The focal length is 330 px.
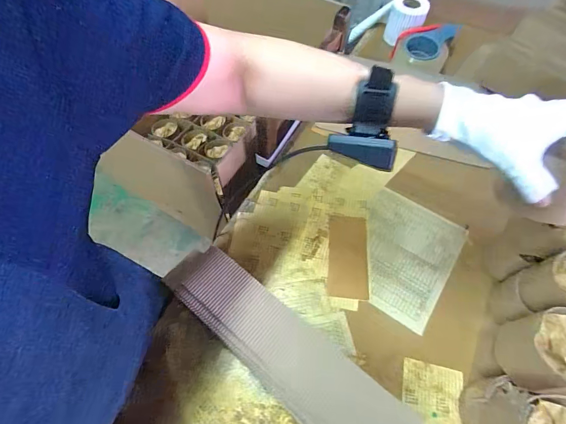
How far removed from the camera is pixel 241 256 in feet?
1.78

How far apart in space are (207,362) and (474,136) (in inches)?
16.71

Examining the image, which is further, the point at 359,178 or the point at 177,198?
the point at 177,198

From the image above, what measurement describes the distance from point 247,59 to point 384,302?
1.295 ft

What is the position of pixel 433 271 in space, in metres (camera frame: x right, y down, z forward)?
(0.245, 0.097, 0.535)

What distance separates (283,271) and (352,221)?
15.4 cm

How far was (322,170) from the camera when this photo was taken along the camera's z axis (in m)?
0.63

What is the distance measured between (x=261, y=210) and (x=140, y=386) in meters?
0.32

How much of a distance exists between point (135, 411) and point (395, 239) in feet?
1.50

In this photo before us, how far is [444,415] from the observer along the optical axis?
0.43m

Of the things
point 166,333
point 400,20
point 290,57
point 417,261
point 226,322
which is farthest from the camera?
point 400,20

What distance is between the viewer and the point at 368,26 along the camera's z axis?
859 mm

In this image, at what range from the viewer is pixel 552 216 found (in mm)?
322

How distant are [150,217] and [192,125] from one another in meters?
0.66

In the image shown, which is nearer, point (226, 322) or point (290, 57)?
point (290, 57)

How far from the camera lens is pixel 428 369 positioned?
463 mm

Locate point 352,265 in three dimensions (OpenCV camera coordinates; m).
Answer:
(0.114, 0.087, 0.538)

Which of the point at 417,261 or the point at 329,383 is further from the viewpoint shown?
the point at 417,261

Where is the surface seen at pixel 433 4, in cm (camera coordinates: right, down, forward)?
(36.7, -50.6, 80.2)

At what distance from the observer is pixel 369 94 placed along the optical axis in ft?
1.02

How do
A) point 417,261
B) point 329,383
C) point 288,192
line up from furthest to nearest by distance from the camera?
point 288,192 > point 417,261 > point 329,383

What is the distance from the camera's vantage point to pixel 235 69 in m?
0.31

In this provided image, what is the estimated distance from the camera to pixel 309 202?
595 mm
